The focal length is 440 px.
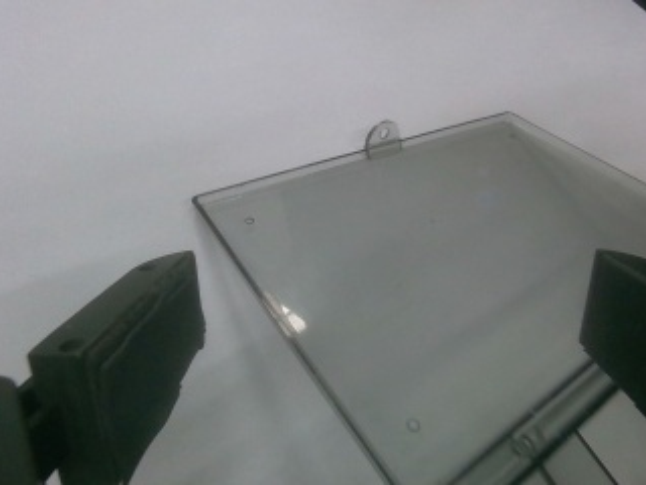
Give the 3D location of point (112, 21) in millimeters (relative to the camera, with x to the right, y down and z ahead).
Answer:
(-99, -104, 211)

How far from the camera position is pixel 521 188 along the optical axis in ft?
0.715

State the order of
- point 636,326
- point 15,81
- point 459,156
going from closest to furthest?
1. point 636,326
2. point 15,81
3. point 459,156

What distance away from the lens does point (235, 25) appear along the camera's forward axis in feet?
0.765

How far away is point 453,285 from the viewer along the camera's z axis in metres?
0.174

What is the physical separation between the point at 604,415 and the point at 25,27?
0.284 metres

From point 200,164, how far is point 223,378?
8.6 centimetres

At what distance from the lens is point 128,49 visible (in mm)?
204

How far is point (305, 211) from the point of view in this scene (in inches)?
7.00

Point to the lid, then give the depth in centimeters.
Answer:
[447, 273], 17.7 centimeters

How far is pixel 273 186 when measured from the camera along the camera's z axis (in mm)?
181

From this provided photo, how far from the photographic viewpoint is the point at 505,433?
144 millimetres

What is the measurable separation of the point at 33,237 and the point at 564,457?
0.191m

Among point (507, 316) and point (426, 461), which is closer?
point (426, 461)

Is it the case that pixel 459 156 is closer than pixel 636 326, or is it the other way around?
pixel 636 326

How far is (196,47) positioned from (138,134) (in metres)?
0.064

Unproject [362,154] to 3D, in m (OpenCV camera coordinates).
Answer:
(0.019, -0.041, 0.203)

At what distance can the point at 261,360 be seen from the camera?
141 mm
